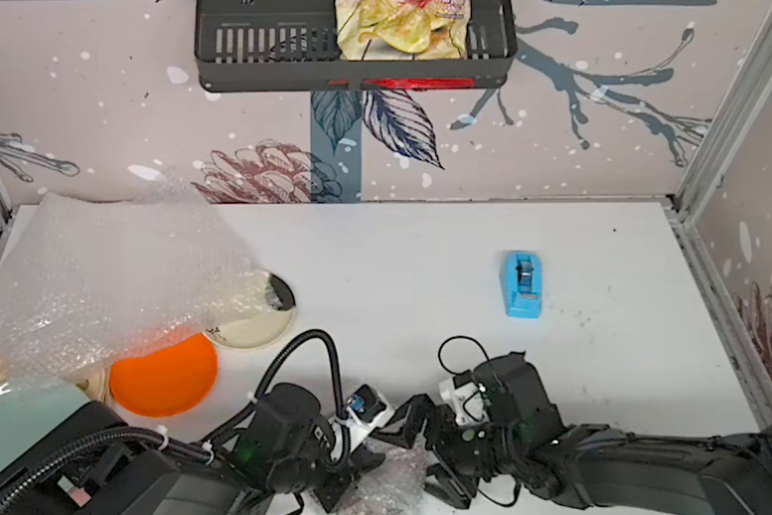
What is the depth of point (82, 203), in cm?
118.5
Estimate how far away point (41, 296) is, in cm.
103.0
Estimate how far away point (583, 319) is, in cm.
108.2
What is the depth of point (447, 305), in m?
1.093
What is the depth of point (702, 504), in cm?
50.3
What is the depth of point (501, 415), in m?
0.758
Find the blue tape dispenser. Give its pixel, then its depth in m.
(525, 278), 1.084 m
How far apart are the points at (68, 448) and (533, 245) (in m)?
0.879
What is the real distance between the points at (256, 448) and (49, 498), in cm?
27.6
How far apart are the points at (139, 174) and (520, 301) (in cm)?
65.5
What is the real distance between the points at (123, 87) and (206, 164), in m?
0.189
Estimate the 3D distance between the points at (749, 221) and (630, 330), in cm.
27.2
